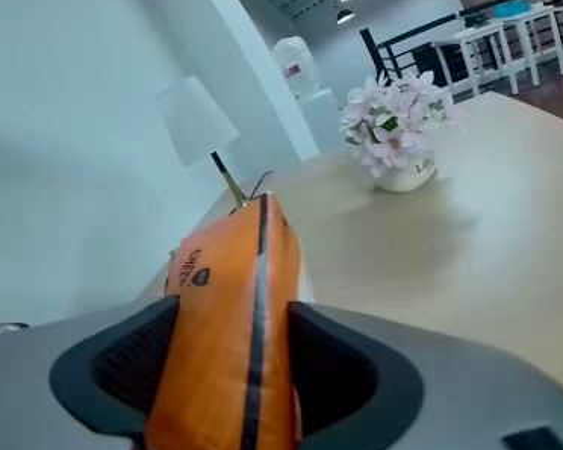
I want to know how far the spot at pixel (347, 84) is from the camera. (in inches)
170.3 inches.
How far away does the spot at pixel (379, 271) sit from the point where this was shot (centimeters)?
31.0 centimeters.
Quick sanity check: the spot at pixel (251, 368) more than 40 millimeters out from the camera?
Yes.
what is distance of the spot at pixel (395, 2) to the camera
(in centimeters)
333.6 centimeters.
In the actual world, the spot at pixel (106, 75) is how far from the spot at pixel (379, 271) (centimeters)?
85.1 centimeters.
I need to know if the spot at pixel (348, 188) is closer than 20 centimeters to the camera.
No.
